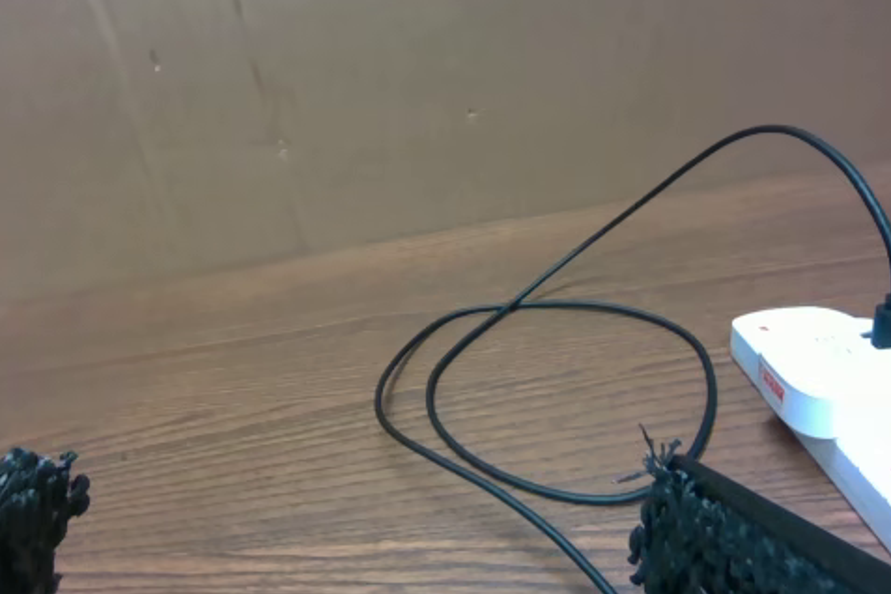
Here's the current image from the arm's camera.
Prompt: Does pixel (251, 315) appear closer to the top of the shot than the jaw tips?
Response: Yes.

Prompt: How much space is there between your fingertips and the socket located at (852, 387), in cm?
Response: It measures 26.6 cm.

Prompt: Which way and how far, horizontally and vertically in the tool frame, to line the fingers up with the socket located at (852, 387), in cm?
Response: It's 20.9 cm to the right and 8.4 cm down.

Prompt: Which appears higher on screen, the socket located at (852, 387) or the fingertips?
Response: The socket located at (852, 387) is higher in the photo.

